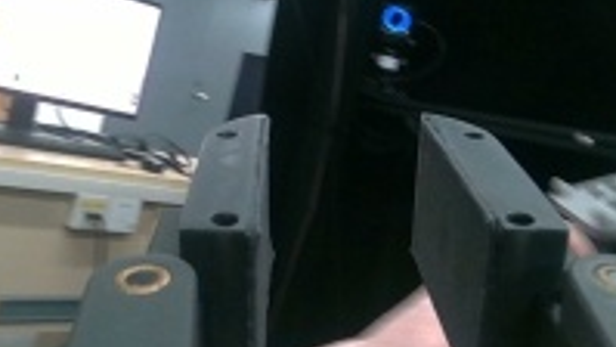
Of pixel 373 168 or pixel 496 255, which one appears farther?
pixel 373 168

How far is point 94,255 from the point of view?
1624 millimetres

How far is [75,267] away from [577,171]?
3.706 feet

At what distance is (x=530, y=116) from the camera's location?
1377 millimetres

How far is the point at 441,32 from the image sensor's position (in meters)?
1.558

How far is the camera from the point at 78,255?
5.240 ft

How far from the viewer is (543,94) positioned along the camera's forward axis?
1361 millimetres

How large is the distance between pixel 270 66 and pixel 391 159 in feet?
1.203

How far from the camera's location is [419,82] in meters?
1.596

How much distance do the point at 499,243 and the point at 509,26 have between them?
4.728 feet

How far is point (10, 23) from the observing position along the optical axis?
1714 millimetres

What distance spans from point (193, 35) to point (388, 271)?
373.6cm

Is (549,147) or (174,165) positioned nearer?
(549,147)

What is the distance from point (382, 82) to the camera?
1629mm

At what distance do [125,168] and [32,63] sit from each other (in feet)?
1.300

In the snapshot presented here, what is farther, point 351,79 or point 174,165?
point 174,165

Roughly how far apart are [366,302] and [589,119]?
680 millimetres

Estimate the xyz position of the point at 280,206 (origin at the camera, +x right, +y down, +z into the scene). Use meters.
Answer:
(-0.068, 0.075, 1.599)

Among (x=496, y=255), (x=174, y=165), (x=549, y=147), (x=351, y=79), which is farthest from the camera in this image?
(x=174, y=165)

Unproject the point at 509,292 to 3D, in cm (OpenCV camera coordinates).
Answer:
(2.3, 1.4, 8.0)

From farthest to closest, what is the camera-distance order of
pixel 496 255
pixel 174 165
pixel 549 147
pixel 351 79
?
pixel 174 165 > pixel 351 79 > pixel 549 147 > pixel 496 255

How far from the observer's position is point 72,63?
1.832 metres

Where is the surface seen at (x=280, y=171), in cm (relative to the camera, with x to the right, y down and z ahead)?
(-6.7, -0.5, 157.8)
